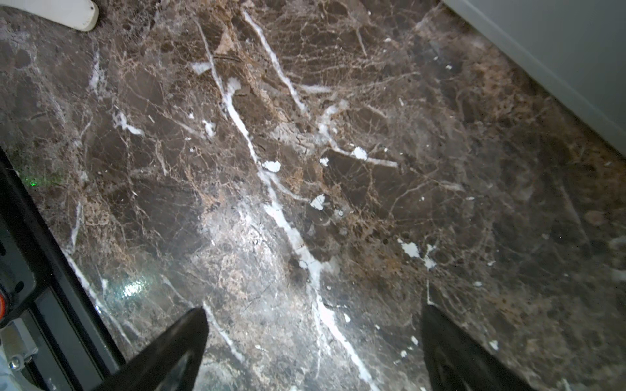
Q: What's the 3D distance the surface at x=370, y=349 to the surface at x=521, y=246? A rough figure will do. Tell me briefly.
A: Around 10 centimetres.
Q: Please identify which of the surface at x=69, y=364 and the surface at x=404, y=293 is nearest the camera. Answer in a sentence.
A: The surface at x=404, y=293 is closer.
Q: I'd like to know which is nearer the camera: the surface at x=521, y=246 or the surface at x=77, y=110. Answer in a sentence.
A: It's the surface at x=521, y=246.
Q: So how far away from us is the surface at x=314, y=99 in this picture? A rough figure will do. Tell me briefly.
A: About 14 centimetres.
